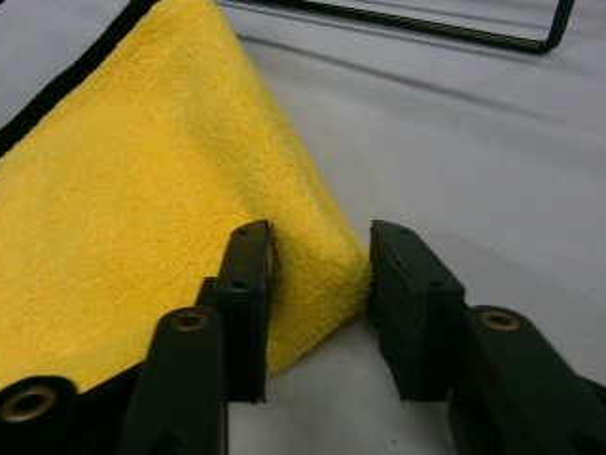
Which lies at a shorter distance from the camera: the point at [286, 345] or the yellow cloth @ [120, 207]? the point at [286, 345]
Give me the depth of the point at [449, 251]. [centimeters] roughly 11.8cm
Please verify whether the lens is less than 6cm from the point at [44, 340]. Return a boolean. false
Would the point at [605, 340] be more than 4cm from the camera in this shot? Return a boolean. true
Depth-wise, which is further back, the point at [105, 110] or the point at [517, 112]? the point at [105, 110]
